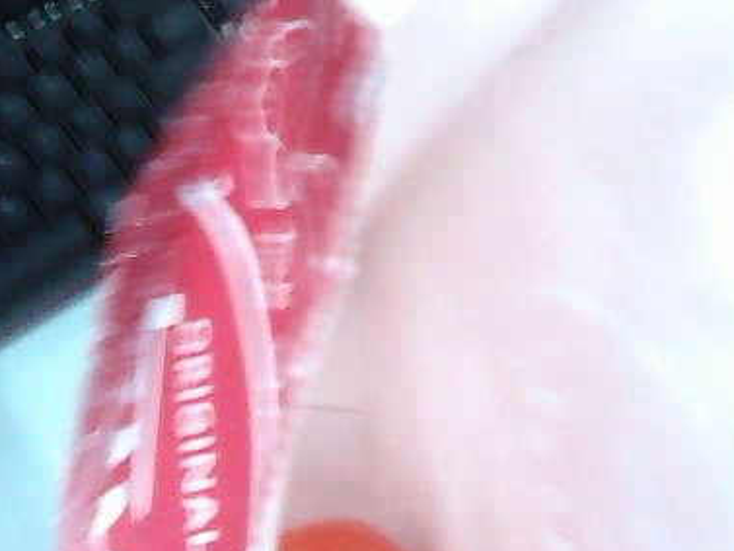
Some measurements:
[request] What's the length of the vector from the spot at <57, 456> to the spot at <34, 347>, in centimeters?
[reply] Just about 4.9cm.
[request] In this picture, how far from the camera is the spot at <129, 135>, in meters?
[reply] The camera is 0.387m from the spot at <129, 135>.
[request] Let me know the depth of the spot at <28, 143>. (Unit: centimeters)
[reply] Close to 37.7cm.
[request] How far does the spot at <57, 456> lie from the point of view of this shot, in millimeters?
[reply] Approximately 364mm.
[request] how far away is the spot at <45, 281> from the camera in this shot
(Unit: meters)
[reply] I'd say 0.368m.
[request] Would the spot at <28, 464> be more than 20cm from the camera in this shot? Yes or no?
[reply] yes
